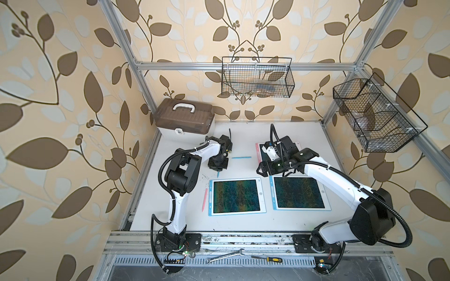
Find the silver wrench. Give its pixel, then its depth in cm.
(226, 256), 72.3 cm
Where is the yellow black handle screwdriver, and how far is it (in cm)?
(269, 259), 71.2 cm
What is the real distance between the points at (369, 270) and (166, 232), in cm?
83.0
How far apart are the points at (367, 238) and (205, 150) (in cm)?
53.1
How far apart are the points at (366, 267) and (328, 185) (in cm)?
50.4
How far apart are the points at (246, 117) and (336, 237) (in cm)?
85.9
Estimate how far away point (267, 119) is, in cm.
125.3
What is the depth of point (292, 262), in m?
0.719
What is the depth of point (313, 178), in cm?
56.7
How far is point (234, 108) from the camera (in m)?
1.180
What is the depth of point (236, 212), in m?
0.844
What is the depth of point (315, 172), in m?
0.539
